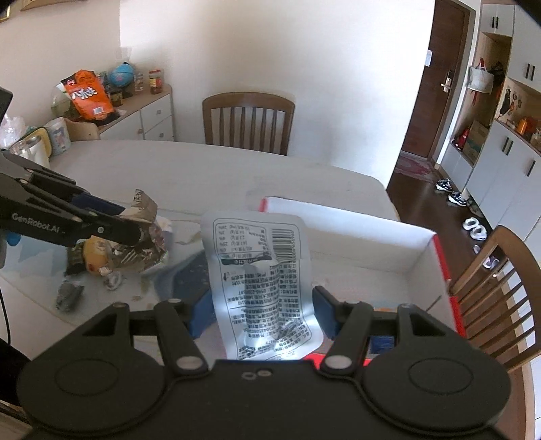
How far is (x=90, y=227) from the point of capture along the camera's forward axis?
0.135m

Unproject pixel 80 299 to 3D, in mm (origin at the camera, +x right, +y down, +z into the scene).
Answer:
(-298, 107, 320)

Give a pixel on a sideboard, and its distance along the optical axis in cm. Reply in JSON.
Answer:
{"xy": [142, 115], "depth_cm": 97.8}

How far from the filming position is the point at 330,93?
41.60 inches

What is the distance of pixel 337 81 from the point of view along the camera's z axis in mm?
1006

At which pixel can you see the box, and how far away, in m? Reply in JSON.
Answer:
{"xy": [372, 270], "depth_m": 0.406}

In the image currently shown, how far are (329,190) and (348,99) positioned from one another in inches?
30.49

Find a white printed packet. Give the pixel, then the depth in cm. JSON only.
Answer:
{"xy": [260, 271], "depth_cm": 13.9}

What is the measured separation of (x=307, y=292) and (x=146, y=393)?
0.369 ft

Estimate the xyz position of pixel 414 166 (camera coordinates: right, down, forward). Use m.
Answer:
(1.640, -0.740, 2.371)

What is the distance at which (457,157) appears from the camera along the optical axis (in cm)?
203.0

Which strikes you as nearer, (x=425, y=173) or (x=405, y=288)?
(x=405, y=288)

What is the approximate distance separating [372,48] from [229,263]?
4.010 feet

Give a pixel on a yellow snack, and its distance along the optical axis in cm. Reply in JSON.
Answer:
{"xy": [95, 257], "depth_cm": 33.5}

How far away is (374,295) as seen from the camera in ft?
1.221

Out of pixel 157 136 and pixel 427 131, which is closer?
pixel 157 136

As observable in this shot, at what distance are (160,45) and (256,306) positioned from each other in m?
1.427

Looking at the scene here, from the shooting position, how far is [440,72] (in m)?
1.816

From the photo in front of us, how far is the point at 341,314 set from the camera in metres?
0.098

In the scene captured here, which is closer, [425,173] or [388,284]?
[388,284]

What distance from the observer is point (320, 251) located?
15.91 inches
